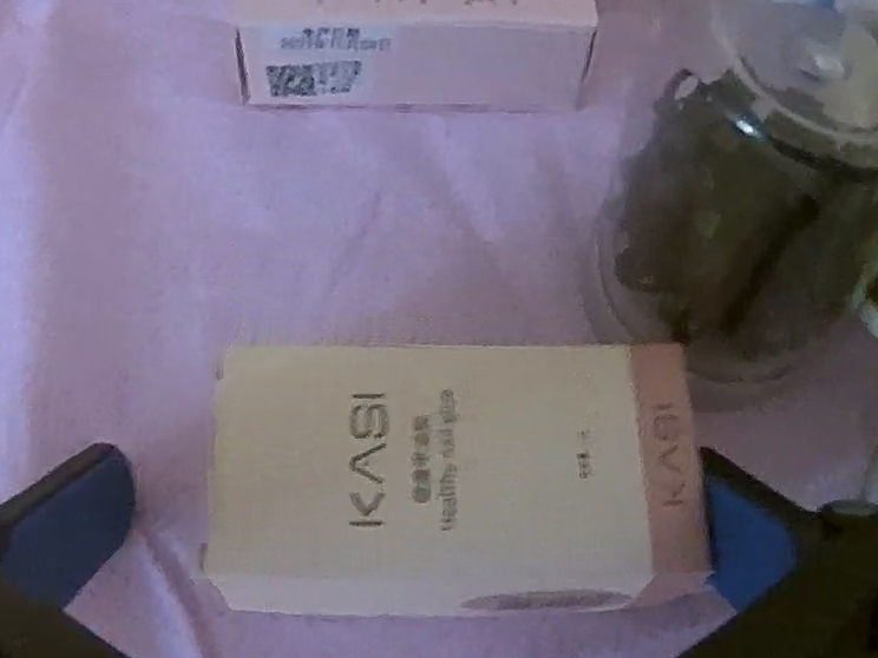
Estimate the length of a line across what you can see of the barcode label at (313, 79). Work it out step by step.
Actual size ~ 2.0 cm
Opposite edges: (268, 83), (357, 76)
Size in the image = sqrt((357 - 268)**2 + (83 - 76)**2) = 89 px
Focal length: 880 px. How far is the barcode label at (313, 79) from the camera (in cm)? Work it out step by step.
Depth = focal length * actual size / size in the image = 880 * 2.0 / 89 = 19.8 cm
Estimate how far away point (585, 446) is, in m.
0.126
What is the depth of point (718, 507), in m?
0.118
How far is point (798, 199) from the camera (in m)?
0.113
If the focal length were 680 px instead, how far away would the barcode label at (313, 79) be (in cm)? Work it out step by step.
Depth = focal length * actual size / size in the image = 680 * 2.0 / 89 = 15.3 cm
